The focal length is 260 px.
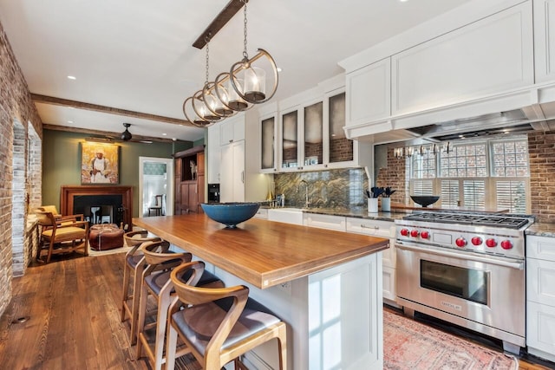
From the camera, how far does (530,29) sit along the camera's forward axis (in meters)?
1.81

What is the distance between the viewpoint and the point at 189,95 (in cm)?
405

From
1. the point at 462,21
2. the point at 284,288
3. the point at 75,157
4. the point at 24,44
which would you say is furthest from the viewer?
the point at 75,157

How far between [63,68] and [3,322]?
8.88ft

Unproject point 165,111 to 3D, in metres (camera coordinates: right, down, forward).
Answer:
(-2.07, -1.36, 4.85)

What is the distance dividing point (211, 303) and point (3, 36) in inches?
118

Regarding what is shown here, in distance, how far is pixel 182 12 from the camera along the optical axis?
6.91 ft

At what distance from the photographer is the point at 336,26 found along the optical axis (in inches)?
90.4

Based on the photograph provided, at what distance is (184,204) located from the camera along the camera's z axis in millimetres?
6895

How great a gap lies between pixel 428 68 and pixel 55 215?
667 centimetres

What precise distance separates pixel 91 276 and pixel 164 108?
2879mm

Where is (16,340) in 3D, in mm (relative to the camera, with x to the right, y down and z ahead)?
(-2069, 1232, 2086)

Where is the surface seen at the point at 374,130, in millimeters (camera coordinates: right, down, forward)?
(998, -564, 2713)

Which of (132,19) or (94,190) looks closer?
(132,19)

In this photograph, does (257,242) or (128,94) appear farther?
(128,94)

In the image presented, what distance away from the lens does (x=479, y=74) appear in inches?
79.4

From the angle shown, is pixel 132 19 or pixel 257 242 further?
pixel 132 19

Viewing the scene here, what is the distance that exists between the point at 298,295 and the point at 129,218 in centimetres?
699

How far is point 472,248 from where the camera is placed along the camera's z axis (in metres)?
2.07

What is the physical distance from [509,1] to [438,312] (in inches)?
96.0

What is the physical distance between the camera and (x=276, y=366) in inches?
55.0

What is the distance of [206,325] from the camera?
1.20 m

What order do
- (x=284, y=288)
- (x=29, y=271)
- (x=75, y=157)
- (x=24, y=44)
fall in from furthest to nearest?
(x=75, y=157) → (x=29, y=271) → (x=24, y=44) → (x=284, y=288)
